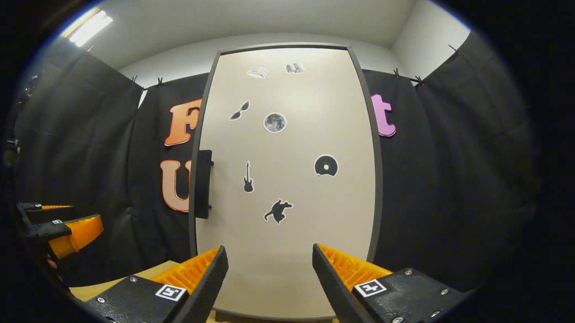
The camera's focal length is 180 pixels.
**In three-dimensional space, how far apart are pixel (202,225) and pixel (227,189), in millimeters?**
The direct distance between pixel (202,225) and pixel (227,189) works out to 112 millimeters.

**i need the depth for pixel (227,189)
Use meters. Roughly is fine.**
Pixel (227,189) has a depth from the camera of 0.34 meters.

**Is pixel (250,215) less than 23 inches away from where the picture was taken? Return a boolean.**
true

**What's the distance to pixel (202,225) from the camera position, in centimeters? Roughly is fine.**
Pixel (202,225) lies at roughly 33 centimeters from the camera.

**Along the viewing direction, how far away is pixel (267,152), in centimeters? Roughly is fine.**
In this image, the depth of pixel (267,152) is roughly 35 centimeters.

